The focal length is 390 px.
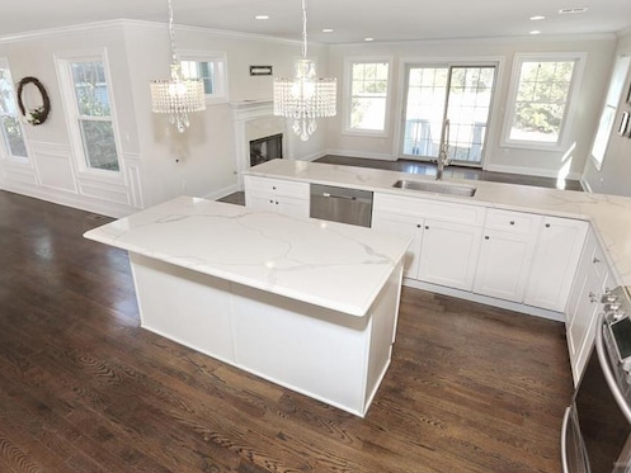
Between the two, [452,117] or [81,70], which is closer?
[81,70]

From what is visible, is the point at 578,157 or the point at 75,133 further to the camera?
the point at 578,157

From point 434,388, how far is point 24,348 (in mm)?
2781

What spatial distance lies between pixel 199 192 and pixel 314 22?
260 centimetres

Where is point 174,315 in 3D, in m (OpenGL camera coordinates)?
(-0.98, -0.54, -2.64)

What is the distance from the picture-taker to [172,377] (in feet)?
7.97

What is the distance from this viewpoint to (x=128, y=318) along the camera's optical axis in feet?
9.71

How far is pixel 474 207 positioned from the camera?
9.98ft

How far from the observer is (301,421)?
2164 mm

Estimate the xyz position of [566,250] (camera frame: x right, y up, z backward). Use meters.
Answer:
(1.75, -0.10, -2.86)

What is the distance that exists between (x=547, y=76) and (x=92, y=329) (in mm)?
7530

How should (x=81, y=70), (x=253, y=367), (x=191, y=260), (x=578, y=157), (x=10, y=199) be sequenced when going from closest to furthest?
(x=191, y=260), (x=253, y=367), (x=81, y=70), (x=10, y=199), (x=578, y=157)

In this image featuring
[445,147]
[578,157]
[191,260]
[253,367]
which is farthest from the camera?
[578,157]

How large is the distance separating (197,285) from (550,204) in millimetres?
2555

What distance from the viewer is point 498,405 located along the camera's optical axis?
233 centimetres

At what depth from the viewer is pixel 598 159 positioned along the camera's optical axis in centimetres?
595

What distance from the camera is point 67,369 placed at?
2447 millimetres

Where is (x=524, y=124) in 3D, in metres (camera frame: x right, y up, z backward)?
(3.64, 1.96, -7.07)

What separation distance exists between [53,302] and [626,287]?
382cm

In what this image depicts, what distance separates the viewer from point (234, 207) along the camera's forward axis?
2.81 m

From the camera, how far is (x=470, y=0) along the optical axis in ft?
11.2

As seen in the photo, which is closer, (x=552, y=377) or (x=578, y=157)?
(x=552, y=377)

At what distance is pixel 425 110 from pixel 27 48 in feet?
21.7
